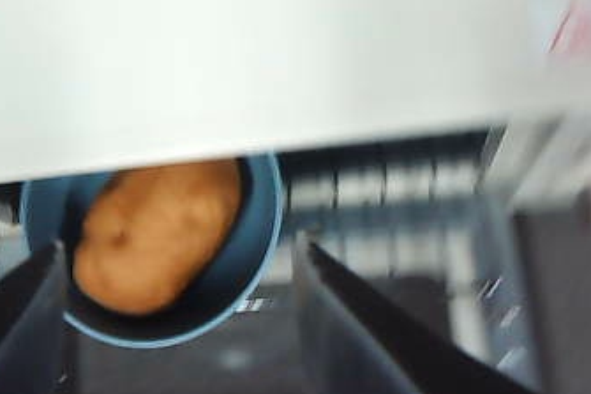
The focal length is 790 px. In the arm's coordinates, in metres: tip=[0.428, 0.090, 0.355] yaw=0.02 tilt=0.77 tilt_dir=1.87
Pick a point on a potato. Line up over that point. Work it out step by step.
Potato: pixel (157, 234)
Going straight down, the gripper lands at: (289, 335)
Offset right in the picture ≈ -0.063 m
Offset up in the picture ≈ 0.048 m
Picture right, in the arm's axes = (cos(yaw), sin(yaw)) = (cos(0.02), sin(0.02)) = (1.000, 0.020)
Picture up, in the arm's axes = (-sin(yaw), cos(yaw)) = (-0.020, 1.000)
Move = offset right × picture right + offset up × picture up = -0.063 × (1.000, 0.020) + 0.048 × (-0.020, 1.000) = (-0.064, 0.047) m
Target = tip + move = (0.428, 0.090) + (-0.064, 0.047) = (0.364, 0.137) m
Length of the move = √((-0.064)² + 0.047²) = 0.079 m
Lined up already (within 0.02 m)? 0.079 ≥ 0.02, so no
